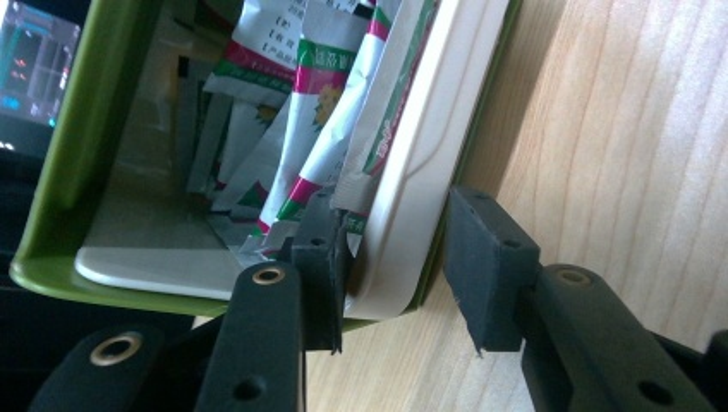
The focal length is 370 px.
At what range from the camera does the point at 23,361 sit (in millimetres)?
1017

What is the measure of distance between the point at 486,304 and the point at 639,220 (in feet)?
0.191

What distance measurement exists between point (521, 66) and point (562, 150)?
42 millimetres

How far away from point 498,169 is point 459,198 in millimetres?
57

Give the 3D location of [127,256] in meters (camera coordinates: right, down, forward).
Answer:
(-0.062, 0.013, 0.097)

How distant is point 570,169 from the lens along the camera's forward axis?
0.393 feet

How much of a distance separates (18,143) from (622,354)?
191.6cm

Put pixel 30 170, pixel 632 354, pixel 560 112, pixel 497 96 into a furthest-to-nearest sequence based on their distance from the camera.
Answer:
pixel 30 170 > pixel 497 96 > pixel 560 112 > pixel 632 354

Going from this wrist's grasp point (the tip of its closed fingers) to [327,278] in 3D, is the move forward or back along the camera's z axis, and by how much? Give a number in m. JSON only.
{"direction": "back", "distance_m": 0.036}

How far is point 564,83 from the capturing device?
0.129 m

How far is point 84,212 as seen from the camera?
10.2cm

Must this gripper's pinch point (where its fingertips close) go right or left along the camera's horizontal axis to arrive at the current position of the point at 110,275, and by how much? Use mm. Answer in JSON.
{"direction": "left", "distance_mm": 64}

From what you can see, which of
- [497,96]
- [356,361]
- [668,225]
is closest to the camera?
[668,225]

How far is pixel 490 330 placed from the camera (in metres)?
0.078

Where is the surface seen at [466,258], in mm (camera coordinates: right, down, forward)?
(24, 12, 88)

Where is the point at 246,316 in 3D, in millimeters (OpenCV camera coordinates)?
(-19, 18, 61)

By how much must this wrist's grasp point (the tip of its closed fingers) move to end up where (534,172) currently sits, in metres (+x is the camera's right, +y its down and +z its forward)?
(0.050, -0.019, 0.016)

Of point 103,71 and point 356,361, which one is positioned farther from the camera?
point 356,361

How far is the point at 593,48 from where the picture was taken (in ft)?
0.404

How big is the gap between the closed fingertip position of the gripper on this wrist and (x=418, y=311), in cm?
5.9

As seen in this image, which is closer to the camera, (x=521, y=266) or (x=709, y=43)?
(x=521, y=266)

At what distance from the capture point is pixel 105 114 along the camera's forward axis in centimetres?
10.4

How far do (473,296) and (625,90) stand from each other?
82 millimetres

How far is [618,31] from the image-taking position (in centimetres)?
11.7

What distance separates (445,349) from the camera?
0.142 metres

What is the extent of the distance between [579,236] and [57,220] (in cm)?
14.2

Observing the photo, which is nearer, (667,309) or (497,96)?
(667,309)
